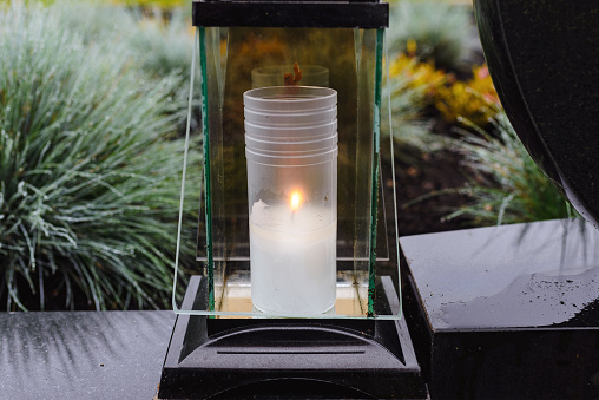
> Give me the direct distance from the translucent candle holder at (293, 197) to the lantern glass panel at (229, 162). Measure in metres. Digits only.
0.080
> From the camera's point of view, which is nearer: the white candle or point (559, 268)?
white candle
> Give me the depth of the translucent candle holder. Measure in metres. Digits only.
0.696
> What's the camera's distance to the lantern glass panel at (229, 162), in metres? Digits only.
0.751
